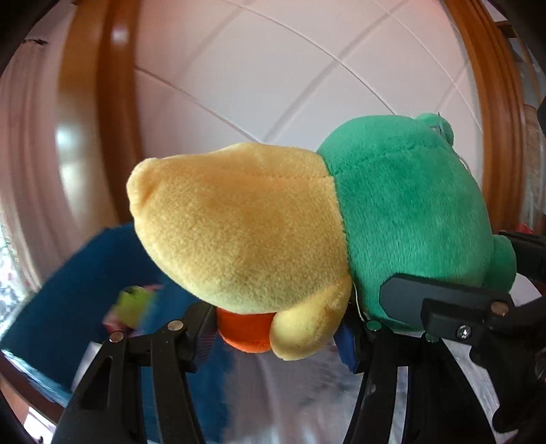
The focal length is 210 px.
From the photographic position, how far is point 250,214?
62 millimetres

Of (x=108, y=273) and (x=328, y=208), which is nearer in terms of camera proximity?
(x=328, y=208)

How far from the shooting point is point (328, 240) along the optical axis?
0.224 ft

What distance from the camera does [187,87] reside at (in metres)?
0.554

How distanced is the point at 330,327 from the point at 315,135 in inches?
26.39

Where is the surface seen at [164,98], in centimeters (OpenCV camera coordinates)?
(-38.5, -47.1, 56.3)

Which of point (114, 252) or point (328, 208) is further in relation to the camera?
point (114, 252)

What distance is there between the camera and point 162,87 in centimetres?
54.4

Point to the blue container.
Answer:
(68, 301)

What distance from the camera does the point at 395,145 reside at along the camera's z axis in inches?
2.62

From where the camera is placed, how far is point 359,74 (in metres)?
0.530

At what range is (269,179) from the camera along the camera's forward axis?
0.225 feet

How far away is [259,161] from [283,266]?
37 millimetres

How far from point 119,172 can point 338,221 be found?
0.752 meters

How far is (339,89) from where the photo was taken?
0.560 meters

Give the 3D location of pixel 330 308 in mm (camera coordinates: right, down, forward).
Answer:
(21, 29, 71)

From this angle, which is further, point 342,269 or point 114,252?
point 114,252
